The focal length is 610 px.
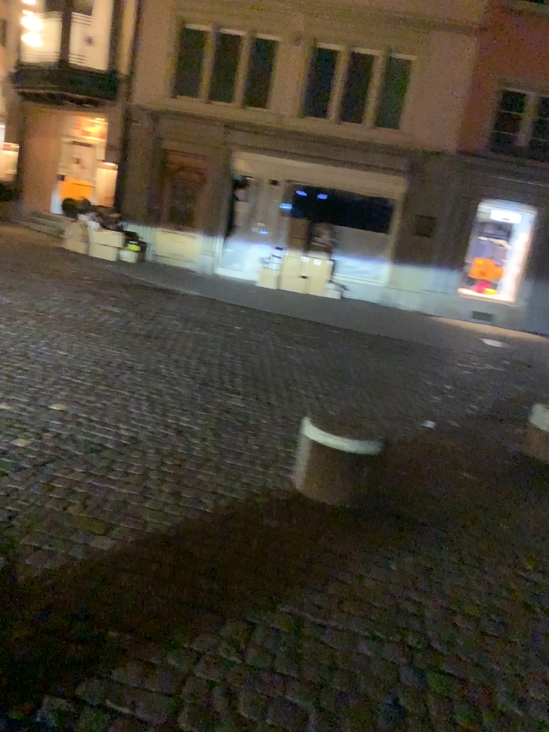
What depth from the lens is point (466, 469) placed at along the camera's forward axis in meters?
4.19

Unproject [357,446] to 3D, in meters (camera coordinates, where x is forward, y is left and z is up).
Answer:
(3.17, -0.44, -0.46)

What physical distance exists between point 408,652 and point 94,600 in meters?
1.12

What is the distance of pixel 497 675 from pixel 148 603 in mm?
1235

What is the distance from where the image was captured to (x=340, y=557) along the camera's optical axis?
106 inches

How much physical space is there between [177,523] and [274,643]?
87cm

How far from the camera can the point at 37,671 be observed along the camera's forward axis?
1.73 metres

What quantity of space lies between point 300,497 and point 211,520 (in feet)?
1.96

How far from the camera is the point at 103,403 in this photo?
4188 millimetres

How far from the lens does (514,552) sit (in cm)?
302

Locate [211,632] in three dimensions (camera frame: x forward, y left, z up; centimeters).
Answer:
(206, 21, -93)

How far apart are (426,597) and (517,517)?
4.04 ft

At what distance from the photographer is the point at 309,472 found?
3.29 m

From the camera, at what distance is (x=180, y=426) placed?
4062mm

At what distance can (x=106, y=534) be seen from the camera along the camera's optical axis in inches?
101

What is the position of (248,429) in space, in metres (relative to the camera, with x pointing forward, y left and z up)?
(4.24, 0.17, -0.50)

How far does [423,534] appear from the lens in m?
3.05

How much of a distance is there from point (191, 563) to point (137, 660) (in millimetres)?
601
